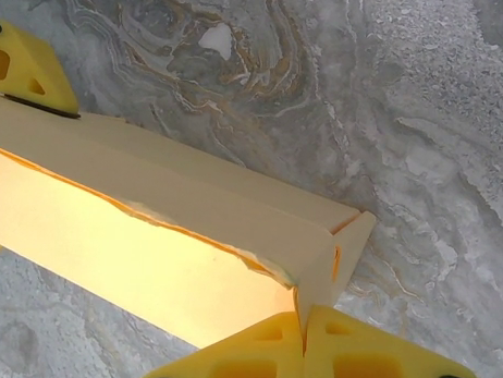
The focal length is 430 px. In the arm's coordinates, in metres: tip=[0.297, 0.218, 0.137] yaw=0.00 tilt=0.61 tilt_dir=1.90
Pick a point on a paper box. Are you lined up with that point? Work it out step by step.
Paper box: at (197, 243)
Going straight down, the gripper lands at: (358, 271)
Gap right in the image ≈ -0.031 m
Gap up in the image ≈ 0.019 m
Image right, in the arm's axes = (cos(yaw), sin(yaw)) = (cos(0.00), sin(0.00)) = (1.000, 0.000)
Image up, in the arm's axes = (-sin(yaw), cos(yaw)) = (0.000, 1.000)
Move = gap right * image right + gap up * image up = -0.031 * (1.000, 0.000) + 0.019 * (0.000, 1.000) = (-0.031, 0.019) m
Goal = tip + move = (0.297, 0.218) + (-0.031, 0.019) = (0.266, 0.237) m
Length of the move = sqrt((-0.031)^2 + 0.019^2) = 0.036 m
Lined up (within 0.02 m)? 0.036 >= 0.02, so no
